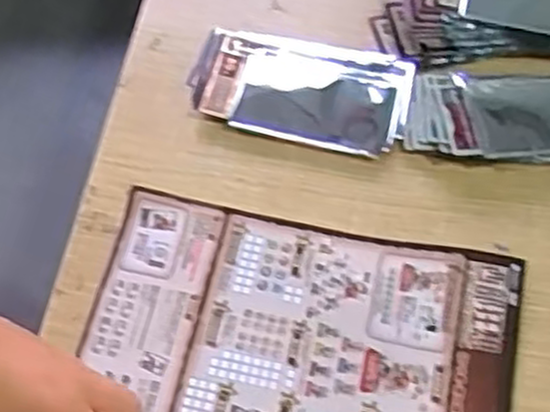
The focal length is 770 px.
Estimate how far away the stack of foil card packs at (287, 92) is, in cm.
62.2
